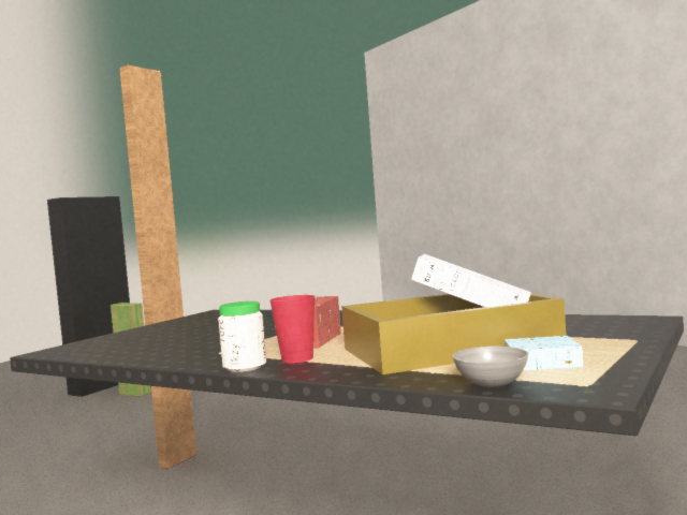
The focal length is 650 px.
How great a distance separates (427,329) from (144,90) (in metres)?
1.955

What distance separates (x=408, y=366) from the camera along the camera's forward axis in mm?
930

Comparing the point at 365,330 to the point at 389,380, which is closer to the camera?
the point at 389,380

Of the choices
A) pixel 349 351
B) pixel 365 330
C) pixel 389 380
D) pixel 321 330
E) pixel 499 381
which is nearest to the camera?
pixel 499 381

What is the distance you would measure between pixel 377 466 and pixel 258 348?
1.557 metres

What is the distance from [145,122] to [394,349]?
1.906m

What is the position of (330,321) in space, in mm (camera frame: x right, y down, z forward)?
(-25, 119, 1206)

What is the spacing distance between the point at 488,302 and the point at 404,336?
0.178m

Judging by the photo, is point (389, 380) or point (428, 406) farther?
point (389, 380)

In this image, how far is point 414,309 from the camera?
1.130 metres

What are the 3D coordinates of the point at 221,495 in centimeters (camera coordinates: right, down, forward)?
(-42.3, 82.7, 227.0)

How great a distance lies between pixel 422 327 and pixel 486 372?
0.528ft

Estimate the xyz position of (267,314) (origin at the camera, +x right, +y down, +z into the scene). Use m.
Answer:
(-0.185, 0.141, 1.599)

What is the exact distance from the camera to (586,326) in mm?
1145

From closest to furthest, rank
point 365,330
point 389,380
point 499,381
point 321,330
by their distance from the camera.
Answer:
point 499,381
point 389,380
point 365,330
point 321,330

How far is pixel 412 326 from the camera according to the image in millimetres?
929

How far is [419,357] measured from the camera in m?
0.934

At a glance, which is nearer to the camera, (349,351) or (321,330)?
(349,351)

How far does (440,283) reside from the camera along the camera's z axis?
41.22 inches

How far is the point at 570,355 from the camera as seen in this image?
87.3cm

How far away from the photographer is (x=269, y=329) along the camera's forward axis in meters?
1.376

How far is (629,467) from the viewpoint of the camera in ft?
7.284

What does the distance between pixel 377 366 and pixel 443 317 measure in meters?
0.120
